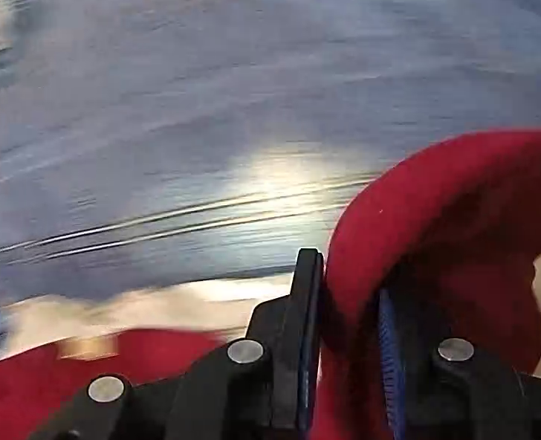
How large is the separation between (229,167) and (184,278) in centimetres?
12.5

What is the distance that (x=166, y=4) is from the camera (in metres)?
0.30

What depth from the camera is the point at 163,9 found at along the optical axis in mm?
304

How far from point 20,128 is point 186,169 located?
0.610 feet

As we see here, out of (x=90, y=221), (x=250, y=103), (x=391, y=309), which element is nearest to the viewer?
(x=391, y=309)

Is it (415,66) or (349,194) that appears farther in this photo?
(349,194)

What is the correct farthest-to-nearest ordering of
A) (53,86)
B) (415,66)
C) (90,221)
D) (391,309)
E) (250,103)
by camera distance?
(90,221)
(53,86)
(250,103)
(415,66)
(391,309)

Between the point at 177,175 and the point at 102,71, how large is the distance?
0.10 m

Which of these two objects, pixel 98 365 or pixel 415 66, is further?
pixel 98 365

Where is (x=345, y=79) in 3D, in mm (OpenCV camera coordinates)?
(49, -92, 290)

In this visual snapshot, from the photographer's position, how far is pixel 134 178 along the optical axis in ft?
1.23

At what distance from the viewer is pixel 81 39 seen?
1.095 feet

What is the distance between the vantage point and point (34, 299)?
490 mm

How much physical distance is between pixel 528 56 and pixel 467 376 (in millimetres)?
255

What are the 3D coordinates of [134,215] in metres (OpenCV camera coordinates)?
(-0.120, -0.001, 0.393)

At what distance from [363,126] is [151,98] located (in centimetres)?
16.4

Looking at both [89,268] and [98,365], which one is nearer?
[98,365]

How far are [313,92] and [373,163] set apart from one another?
0.06m

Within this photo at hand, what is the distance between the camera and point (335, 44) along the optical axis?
28.1 cm

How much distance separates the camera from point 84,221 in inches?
16.22

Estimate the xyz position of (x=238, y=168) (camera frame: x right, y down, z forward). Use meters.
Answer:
(-0.024, -0.038, 0.344)

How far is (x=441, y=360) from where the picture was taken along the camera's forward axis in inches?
2.97

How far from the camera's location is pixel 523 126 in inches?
10.27
